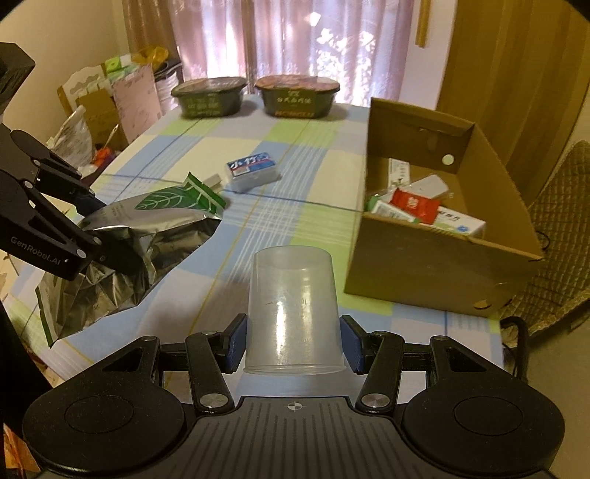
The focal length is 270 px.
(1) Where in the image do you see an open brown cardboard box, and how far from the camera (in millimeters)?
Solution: (435, 258), 239 mm
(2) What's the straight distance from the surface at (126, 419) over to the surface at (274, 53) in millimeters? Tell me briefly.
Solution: Just about 1650 mm.
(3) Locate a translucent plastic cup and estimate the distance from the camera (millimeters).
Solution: (293, 310), 121 mm
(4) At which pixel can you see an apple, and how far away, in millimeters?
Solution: I'd need a view that shows the apple, and this one doesn't.
